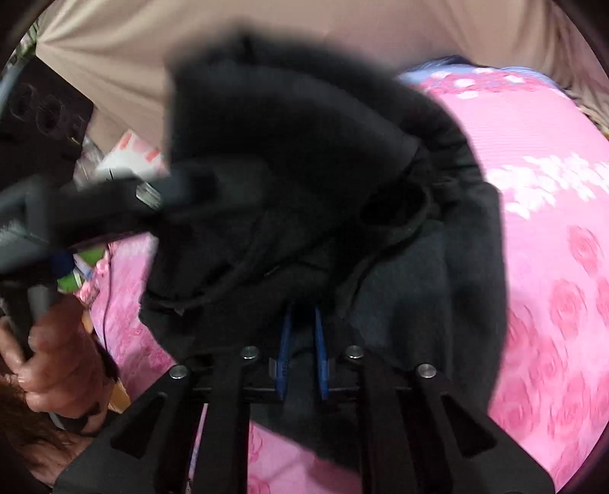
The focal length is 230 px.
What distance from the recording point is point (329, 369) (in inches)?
3.02

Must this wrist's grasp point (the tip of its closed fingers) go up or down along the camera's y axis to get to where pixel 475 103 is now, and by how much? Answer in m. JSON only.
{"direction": "up", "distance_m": 0.226}

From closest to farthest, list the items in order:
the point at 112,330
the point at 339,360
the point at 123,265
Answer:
the point at 339,360
the point at 112,330
the point at 123,265

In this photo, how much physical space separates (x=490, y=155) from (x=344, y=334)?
19.9 centimetres

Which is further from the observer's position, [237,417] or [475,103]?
[475,103]

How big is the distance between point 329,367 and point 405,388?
0.03 metres

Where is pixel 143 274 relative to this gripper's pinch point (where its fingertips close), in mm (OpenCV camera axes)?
(-305, 17, 238)

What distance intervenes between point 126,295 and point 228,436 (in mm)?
461

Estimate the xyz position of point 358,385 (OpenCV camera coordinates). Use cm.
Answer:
(1.9, 4.8, 6.9)

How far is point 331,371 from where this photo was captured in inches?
2.97

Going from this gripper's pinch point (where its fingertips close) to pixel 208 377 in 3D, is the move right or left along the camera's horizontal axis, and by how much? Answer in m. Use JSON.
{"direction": "left", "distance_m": 0.035}

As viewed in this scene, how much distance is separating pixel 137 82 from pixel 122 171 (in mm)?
408

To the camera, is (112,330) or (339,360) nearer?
(339,360)

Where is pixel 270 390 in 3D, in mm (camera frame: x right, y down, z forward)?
(-11, 48, 67)

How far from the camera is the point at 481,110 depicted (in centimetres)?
18.7

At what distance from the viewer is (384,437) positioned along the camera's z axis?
41 mm

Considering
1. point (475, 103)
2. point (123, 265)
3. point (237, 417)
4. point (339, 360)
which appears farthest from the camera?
point (123, 265)

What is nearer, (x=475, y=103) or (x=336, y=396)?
(x=336, y=396)

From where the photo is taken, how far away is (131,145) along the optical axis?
0.71 meters

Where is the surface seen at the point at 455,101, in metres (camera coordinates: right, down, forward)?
(0.210, -0.199, 0.222)

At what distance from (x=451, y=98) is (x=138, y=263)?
66.0 centimetres

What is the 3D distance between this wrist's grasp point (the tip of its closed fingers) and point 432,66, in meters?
0.53

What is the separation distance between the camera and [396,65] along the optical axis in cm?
35.9

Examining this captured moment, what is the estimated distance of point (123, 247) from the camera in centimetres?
64.3

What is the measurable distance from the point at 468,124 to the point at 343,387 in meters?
0.28

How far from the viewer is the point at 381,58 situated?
13.63 inches

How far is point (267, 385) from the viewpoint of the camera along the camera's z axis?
6.8 centimetres
